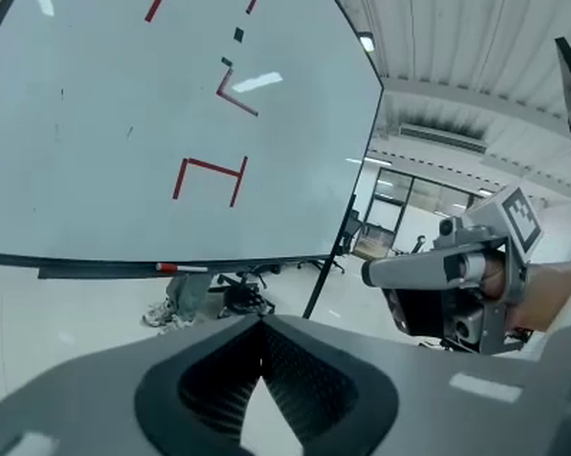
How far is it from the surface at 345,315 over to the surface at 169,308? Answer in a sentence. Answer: They're about 2.14 metres apart.
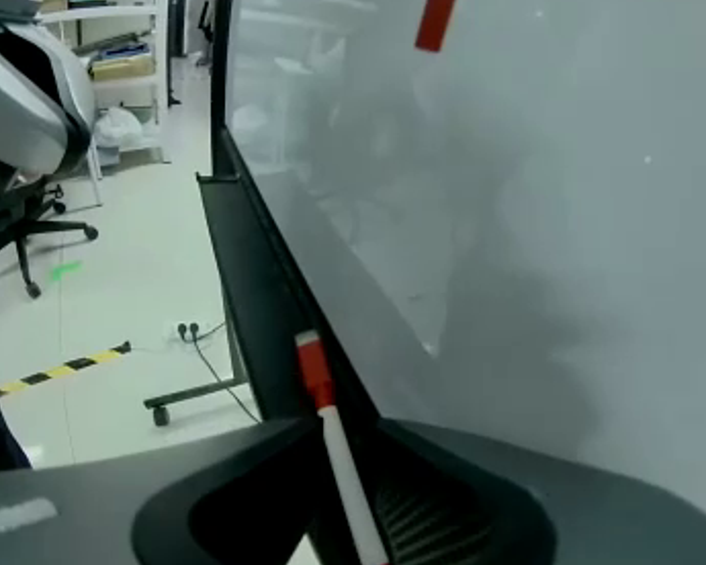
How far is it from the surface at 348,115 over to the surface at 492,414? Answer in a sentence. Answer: They're about 0.12 metres apart.
